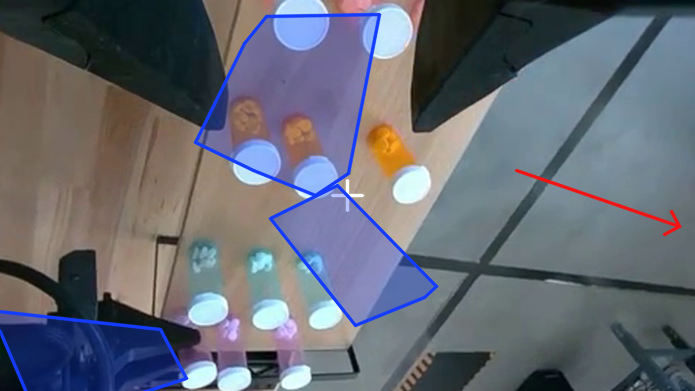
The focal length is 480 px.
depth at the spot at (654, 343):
3490 mm
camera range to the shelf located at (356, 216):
396 mm
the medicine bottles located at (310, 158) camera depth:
281 mm
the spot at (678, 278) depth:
2953 mm
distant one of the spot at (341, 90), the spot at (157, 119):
The spot at (157, 119)
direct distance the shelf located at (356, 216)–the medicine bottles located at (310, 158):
125 mm
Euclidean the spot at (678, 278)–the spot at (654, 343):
812 mm
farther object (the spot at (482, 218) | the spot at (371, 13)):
The spot at (482, 218)
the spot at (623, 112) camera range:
1888 mm
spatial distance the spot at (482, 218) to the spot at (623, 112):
704 mm
